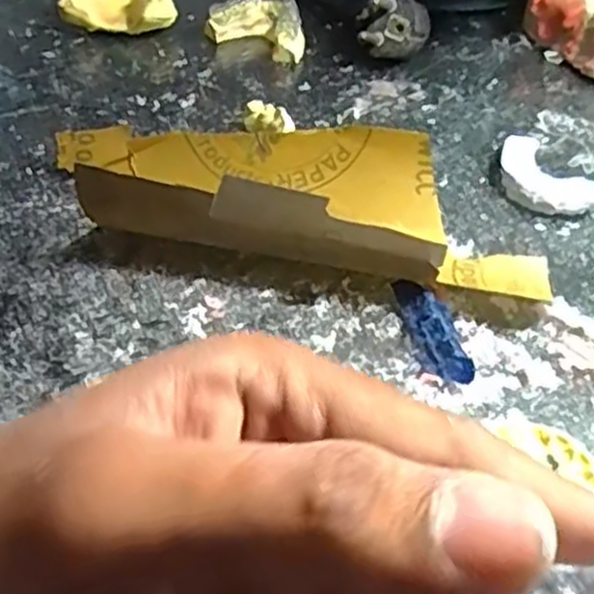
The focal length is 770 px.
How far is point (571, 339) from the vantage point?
0.285 m

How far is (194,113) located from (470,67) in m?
0.159

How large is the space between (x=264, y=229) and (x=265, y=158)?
59 millimetres

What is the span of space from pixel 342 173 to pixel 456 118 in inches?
3.75

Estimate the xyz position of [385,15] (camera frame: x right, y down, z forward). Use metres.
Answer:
(0.048, -0.152, 0.408)

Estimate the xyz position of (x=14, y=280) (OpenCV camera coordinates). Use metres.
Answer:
(-0.111, -0.007, 0.306)

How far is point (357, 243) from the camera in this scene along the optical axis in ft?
0.924

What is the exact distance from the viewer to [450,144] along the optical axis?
0.375 meters

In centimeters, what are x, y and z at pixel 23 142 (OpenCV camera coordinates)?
(-13.2, -7.5, 36.8)

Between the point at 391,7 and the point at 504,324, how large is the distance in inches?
7.92

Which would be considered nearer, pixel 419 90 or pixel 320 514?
pixel 320 514

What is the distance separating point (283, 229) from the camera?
0.925 feet

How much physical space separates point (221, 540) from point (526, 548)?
4.3 centimetres

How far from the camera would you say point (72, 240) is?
12.70 inches

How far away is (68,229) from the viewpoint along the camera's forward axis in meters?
0.327

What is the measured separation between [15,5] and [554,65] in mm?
330

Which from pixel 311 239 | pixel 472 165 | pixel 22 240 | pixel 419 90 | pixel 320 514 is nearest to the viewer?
pixel 320 514

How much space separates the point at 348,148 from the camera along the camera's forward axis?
0.326 m

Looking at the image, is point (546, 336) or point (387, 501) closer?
point (387, 501)

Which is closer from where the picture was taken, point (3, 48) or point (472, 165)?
point (472, 165)

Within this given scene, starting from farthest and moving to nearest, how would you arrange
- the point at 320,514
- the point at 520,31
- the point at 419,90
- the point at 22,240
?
the point at 520,31
the point at 419,90
the point at 22,240
the point at 320,514

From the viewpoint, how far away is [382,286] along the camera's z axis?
303mm

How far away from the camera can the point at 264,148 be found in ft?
1.084
